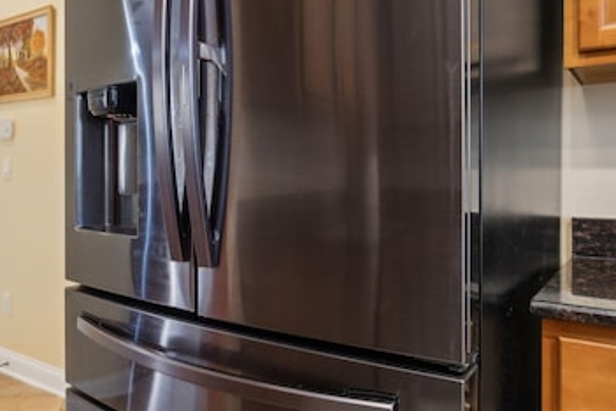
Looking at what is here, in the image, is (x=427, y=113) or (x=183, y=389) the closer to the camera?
(x=427, y=113)

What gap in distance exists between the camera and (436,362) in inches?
33.2

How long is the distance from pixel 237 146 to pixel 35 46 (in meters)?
2.42

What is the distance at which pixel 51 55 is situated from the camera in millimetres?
2750

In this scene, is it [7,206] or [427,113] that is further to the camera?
[7,206]

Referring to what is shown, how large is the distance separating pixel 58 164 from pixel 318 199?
90.4 inches

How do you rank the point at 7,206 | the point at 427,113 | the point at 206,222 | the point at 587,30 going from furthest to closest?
the point at 7,206
the point at 587,30
the point at 206,222
the point at 427,113

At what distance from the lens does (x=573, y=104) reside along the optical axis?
1556mm

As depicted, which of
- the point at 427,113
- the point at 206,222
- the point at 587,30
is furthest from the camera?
the point at 587,30

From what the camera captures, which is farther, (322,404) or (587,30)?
(587,30)

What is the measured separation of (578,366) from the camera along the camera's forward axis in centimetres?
102

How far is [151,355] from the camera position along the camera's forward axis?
107 cm

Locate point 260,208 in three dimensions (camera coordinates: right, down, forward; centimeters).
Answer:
(-8, 0, 94)

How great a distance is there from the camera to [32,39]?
2831 mm

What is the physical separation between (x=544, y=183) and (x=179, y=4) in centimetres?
93

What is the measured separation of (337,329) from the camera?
887 millimetres

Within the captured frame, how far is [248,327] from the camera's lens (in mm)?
990

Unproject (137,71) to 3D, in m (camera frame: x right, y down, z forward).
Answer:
(-0.35, -0.28, 1.10)

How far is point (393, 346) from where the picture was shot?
85 centimetres

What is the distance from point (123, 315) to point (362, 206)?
62cm

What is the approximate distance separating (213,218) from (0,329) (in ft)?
9.11

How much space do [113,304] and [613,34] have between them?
1.21m

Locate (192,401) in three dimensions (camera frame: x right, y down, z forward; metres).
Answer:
(-0.22, 0.36, 1.04)
